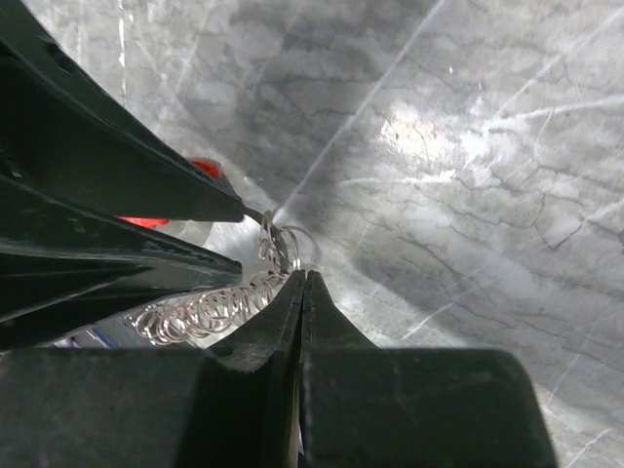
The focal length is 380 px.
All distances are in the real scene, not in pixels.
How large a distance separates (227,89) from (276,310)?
10.8cm

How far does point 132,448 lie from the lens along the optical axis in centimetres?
2.9

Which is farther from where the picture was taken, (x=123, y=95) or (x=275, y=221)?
(x=123, y=95)

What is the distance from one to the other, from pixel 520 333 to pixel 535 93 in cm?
8.0

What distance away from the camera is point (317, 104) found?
0.144 meters

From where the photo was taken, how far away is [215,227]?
0.207 m

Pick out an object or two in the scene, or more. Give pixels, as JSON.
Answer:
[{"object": "keyring", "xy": [210, 310]}]

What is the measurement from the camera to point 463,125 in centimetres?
11.9

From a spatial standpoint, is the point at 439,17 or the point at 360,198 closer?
the point at 439,17

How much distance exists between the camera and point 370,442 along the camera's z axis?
29mm

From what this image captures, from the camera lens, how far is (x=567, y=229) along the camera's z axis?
11.3 centimetres

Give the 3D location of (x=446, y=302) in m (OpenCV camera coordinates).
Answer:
(0.048, 0.027, 0.146)

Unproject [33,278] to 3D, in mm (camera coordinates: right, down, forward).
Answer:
(-83, 13, 110)

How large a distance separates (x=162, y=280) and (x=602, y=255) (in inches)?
5.43

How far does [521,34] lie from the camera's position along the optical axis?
0.102 meters

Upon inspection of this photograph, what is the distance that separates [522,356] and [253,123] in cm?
14.0

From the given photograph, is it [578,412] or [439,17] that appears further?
[578,412]

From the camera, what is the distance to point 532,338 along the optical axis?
0.132m
